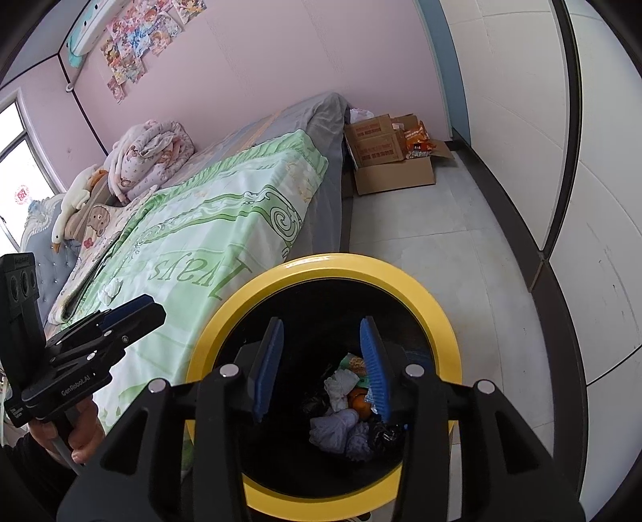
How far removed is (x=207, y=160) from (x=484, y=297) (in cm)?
140.5

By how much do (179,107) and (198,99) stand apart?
197 millimetres

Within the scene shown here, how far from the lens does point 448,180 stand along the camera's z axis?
116.8 cm

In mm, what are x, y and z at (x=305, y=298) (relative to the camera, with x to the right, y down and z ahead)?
(-22, 47, 305)

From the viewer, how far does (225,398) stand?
0.062 m

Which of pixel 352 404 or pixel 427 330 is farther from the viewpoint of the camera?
pixel 352 404

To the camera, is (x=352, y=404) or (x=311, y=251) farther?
(x=311, y=251)

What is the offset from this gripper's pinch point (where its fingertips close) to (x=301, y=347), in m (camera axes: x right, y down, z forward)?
(-0.034, 0.099, 0.239)

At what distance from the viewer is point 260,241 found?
1.302ft

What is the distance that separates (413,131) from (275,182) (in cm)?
110.5

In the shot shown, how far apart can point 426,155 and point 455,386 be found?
1343 millimetres

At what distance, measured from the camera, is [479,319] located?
2.148ft

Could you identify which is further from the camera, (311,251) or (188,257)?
(311,251)

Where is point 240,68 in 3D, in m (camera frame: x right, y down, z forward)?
(-0.535, -1.244, 1.163)

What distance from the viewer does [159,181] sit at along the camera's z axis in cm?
129.9

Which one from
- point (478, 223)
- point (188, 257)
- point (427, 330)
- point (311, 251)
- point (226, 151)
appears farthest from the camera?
point (226, 151)

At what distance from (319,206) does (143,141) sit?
1425 millimetres

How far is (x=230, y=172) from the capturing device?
26.31 inches

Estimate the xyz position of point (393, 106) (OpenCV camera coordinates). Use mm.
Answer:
(432, -947, 1253)

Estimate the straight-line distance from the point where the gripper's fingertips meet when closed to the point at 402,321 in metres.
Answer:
0.142

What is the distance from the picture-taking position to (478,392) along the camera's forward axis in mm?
62

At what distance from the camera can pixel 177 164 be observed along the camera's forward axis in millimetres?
1460

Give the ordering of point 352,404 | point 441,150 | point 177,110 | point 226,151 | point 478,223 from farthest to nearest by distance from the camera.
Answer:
point 177,110 → point 441,150 → point 226,151 → point 478,223 → point 352,404

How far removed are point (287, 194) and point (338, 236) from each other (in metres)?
0.300

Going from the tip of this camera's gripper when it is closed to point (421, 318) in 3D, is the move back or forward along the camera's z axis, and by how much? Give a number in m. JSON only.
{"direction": "forward", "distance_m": 0.075}

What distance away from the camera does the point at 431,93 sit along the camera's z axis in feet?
3.683

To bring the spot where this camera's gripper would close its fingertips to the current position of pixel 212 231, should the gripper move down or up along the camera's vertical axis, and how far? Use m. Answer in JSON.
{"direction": "up", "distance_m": 0.093}
